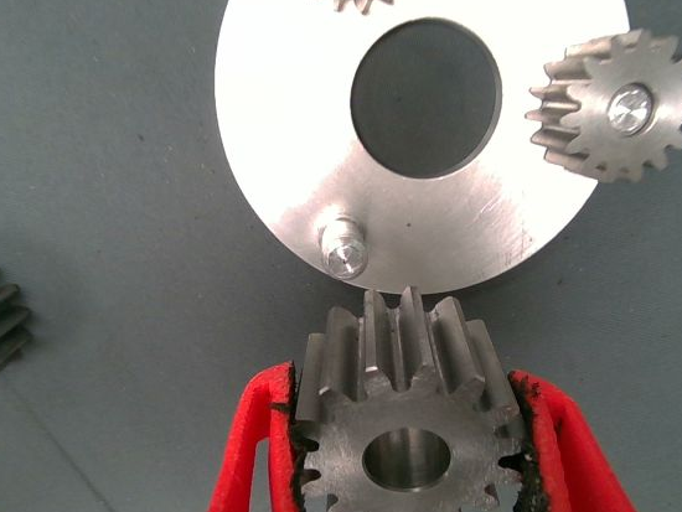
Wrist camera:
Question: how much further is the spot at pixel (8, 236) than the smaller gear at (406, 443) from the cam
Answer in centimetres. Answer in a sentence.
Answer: Along the optical axis, the spot at pixel (8, 236) is offset behind the smaller gear at (406, 443) by 8.9 cm.

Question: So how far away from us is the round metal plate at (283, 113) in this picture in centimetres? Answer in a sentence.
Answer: The estimated depth of the round metal plate at (283, 113) from the camera is 16.2 cm.

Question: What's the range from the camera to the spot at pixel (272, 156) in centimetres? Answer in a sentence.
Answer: The depth of the spot at pixel (272, 156) is 16.6 cm.

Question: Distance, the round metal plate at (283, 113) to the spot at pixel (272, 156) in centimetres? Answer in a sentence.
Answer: The direct distance between the round metal plate at (283, 113) and the spot at pixel (272, 156) works out to 1.5 cm.

